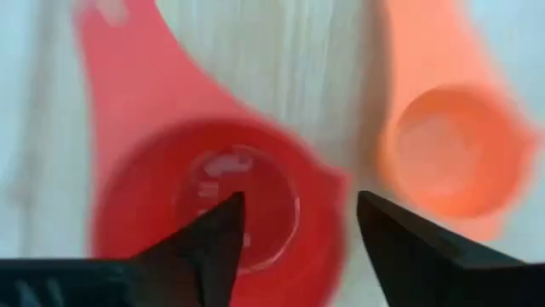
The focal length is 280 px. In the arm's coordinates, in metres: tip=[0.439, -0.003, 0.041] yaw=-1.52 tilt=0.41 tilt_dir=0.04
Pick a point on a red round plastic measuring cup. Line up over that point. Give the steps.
Red round plastic measuring cup: at (271, 198)
Going straight down, the gripper lands at: (293, 193)
Offset right in the picture ≈ -0.012 m
Offset up in the picture ≈ -0.002 m
Picture right, in the arm's axes = (cos(yaw), sin(yaw)) = (cos(-1.52), sin(-1.52)) = (0.051, -0.999)
Picture up, in the arm's axes = (-sin(yaw), cos(yaw)) = (0.999, 0.051)
Move = offset right × picture right + offset up × picture up = -0.012 × (0.051, -0.999) + (-0.002) × (0.999, 0.051) = (-0.003, 0.012) m
Goal = tip + move = (0.439, -0.003) + (-0.003, 0.012) = (0.436, 0.009) m
Length of the move = √((-0.003)² + 0.012²) = 0.012 m
Lined up before the move (within 0.02 m)? 0.012 < 0.02, so yes
